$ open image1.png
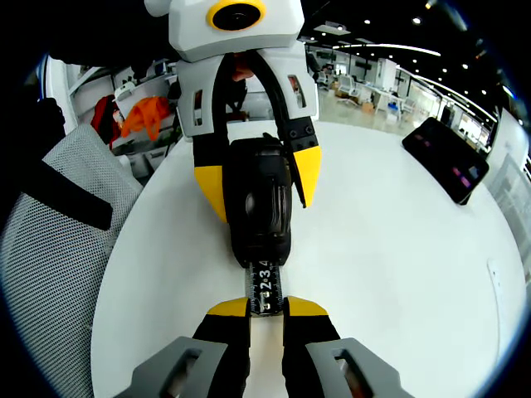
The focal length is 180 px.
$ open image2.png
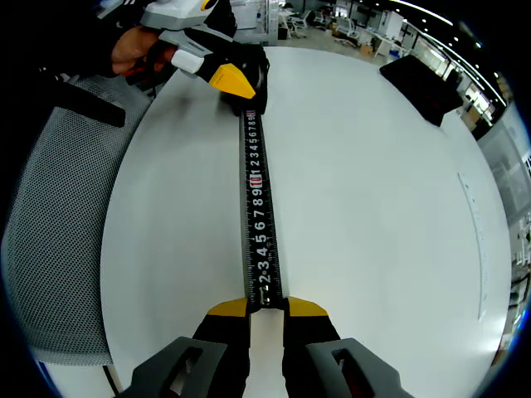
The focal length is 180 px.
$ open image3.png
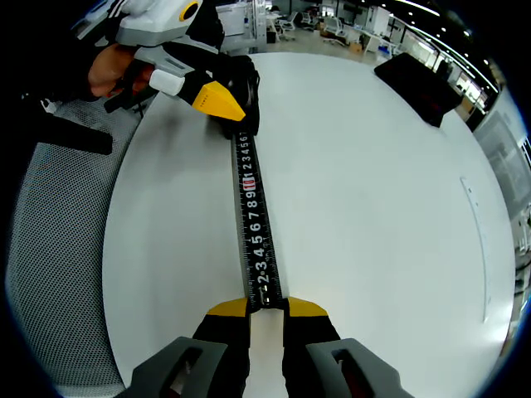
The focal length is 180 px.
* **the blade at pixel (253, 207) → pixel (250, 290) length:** 0.061 meters
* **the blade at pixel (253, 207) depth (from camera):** 0.135 meters
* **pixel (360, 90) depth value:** 0.236 meters
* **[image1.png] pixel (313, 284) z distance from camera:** 0.138 meters
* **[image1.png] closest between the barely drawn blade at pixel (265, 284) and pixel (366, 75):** the barely drawn blade at pixel (265, 284)
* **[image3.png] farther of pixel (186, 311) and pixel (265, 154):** pixel (265, 154)
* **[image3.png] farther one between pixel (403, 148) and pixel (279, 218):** pixel (403, 148)
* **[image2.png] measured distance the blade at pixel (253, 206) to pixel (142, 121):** 0.259 meters
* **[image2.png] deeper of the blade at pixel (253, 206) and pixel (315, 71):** pixel (315, 71)
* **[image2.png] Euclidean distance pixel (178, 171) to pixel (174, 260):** 0.094 meters
